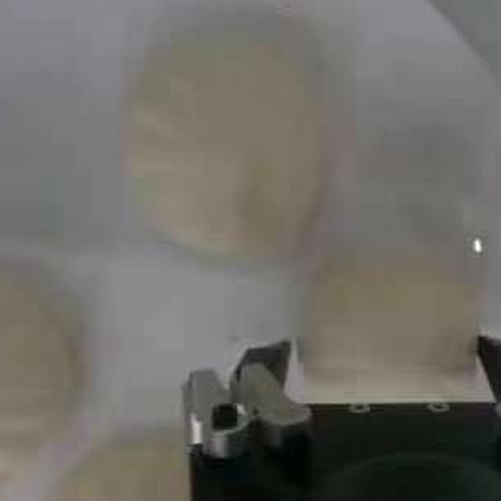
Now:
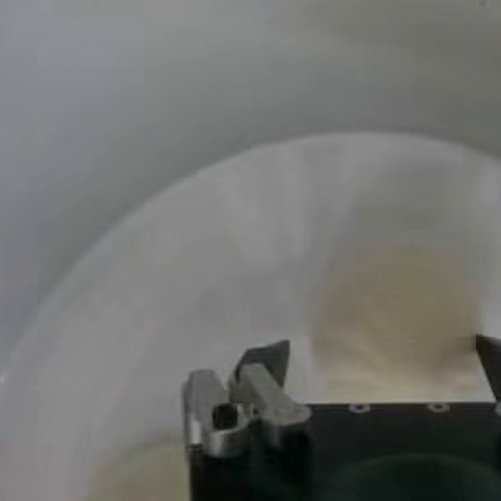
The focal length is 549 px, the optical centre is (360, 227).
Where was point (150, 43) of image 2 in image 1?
out of view
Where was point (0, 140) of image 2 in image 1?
out of view
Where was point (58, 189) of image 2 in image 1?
out of view
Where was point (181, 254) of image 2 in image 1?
out of view
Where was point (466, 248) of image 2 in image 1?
[304, 47]
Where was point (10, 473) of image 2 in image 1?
out of view
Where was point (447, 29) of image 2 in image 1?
out of view
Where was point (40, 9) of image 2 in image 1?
out of view
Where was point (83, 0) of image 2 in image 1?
out of view
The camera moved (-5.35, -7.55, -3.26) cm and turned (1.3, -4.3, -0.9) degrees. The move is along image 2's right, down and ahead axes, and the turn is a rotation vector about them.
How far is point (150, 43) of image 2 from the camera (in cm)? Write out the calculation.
Same point in image 1: out of view, so can't triangulate
Estimated depth ≈ 23.0 cm
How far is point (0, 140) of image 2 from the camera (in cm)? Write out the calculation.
Same point in image 1: out of view, so can't triangulate
Estimated depth ≈ 22.1 cm
